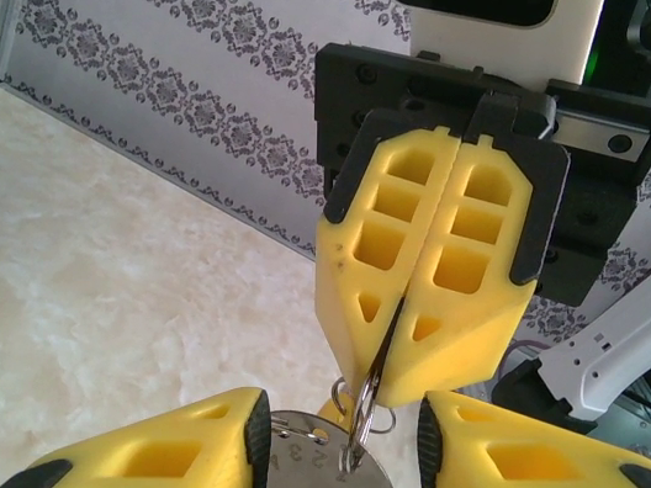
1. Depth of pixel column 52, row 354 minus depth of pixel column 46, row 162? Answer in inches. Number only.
-6.6
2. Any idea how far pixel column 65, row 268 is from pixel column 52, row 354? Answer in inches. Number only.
3.9
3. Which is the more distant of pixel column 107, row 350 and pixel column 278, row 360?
pixel column 278, row 360
